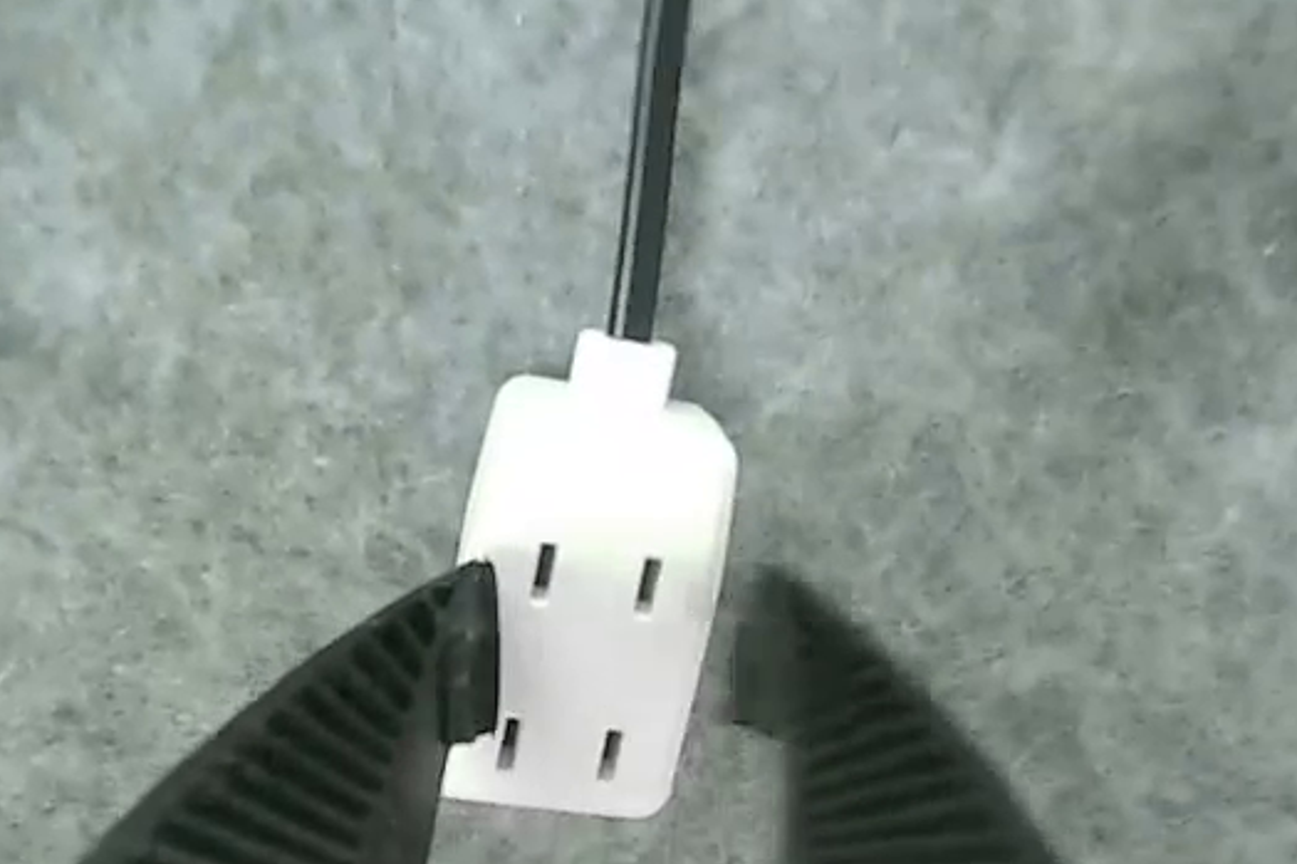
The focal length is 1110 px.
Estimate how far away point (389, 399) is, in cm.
13.9
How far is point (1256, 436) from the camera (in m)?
0.152
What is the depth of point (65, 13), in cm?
12.7
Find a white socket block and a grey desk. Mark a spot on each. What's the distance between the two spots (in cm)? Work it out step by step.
White socket block: pixel (612, 479), depth ≈ 12.7 cm
Grey desk: pixel (80, 201), depth ≈ 13.1 cm
Gap across the image ≈ 7.0 cm
Depth gap = 13.1 - 12.7 = 0.4 cm
Distance = √(gap across the image² + depth gap²) = √(7.0² + 0.4²) = 7.0 cm
